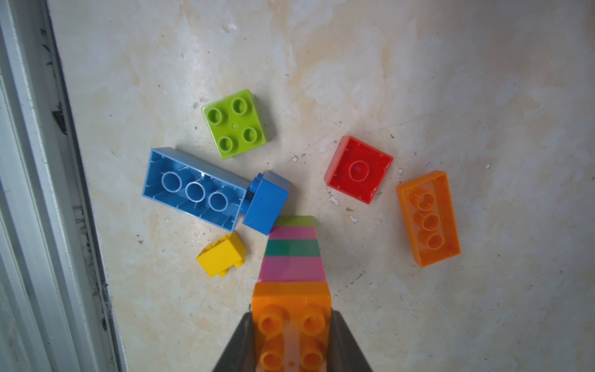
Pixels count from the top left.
- is the yellow brick located at (224, 254) on the left or right of the robot's hand in this shot?
- Left.
- Which way should the gripper move sideways to get away from the lime brick located at (232, 119), left or right?
- Right.
- Taking the orange brick located at (424, 194) as the reference point, is the lime brick located at (232, 119) to the right or to the left in the picture?
- Left.
- Looking at the photo, should the gripper move up or down to increase its distance from the orange brick located at (424, 194)?
- Down.
- In the image, should the yellow brick located at (224, 254) move up or down to reach the lime brick located at (232, 119)?
- Up.
- Assess: does a 20 cm forward motion of the gripper leave the fingertips short of the lime brick located at (232, 119)? Reply YES or NO.
- NO.
